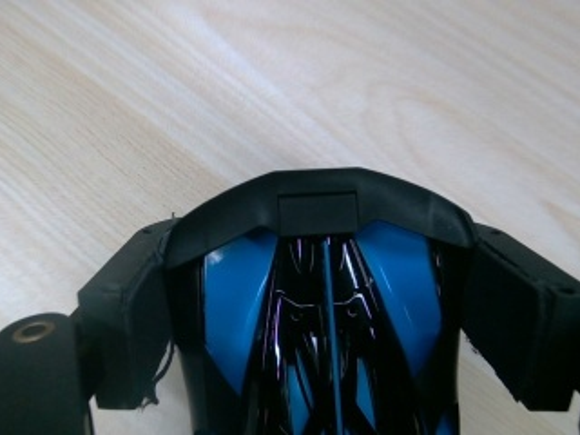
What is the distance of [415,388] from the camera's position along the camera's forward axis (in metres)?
0.079

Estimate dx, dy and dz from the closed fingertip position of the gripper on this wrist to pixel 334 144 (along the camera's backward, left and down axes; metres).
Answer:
(-0.041, -0.011, -0.037)

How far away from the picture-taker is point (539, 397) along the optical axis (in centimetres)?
6.8

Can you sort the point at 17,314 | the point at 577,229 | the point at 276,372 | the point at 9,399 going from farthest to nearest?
the point at 577,229 > the point at 17,314 > the point at 276,372 > the point at 9,399

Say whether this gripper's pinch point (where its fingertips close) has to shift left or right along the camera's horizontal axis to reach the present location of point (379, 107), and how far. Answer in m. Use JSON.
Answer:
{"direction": "right", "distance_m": 0.030}

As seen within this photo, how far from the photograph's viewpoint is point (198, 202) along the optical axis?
0.143m

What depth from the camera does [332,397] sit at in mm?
77

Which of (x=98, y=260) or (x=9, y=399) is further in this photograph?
(x=98, y=260)

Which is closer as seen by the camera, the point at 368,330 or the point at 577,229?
the point at 368,330

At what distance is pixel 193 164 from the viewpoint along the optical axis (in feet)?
0.481

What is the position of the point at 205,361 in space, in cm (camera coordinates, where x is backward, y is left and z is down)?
(-7.7, 1.7, 2.8)

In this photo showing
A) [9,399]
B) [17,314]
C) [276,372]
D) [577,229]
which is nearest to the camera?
[9,399]

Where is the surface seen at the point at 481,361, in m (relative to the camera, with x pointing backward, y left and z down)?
(-0.136, -0.066, 0.050)

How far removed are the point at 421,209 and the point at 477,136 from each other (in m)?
0.100

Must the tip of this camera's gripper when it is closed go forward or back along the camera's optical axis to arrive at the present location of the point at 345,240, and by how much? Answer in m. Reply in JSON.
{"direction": "back", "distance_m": 0.034}

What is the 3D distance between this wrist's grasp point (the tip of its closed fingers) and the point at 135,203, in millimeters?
70

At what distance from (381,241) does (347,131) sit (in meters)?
0.086

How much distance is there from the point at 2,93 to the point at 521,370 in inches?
7.26

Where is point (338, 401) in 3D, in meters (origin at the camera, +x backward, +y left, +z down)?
(-0.077, -0.009, 0.036)

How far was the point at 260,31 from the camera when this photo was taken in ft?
0.539

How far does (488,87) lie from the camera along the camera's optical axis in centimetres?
16.7

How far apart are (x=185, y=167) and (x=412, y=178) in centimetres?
8.6

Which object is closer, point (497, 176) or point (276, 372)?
point (276, 372)

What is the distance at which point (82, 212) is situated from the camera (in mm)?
138

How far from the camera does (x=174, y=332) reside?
0.081 m

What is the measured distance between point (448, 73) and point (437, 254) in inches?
4.59
